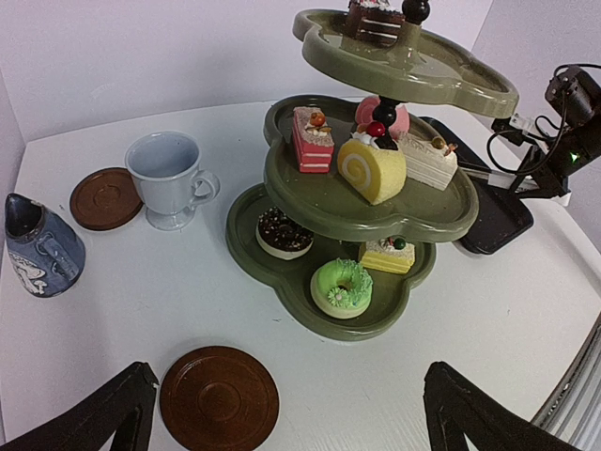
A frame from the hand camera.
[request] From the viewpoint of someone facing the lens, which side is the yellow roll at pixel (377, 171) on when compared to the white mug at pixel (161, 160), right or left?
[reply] left
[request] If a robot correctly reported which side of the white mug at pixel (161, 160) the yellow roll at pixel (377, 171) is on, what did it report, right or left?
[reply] right
